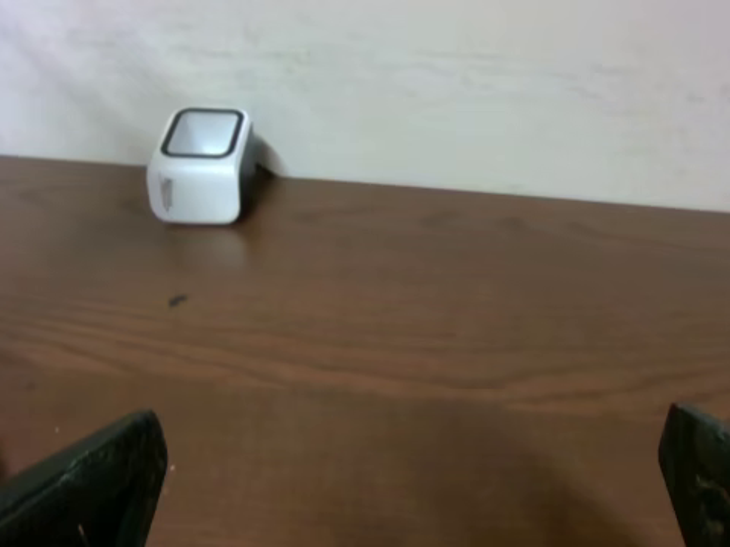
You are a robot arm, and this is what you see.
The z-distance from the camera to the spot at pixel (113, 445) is 88 mm.
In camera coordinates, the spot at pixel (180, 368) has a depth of 338 mm.
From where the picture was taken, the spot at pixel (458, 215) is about 541 mm away.
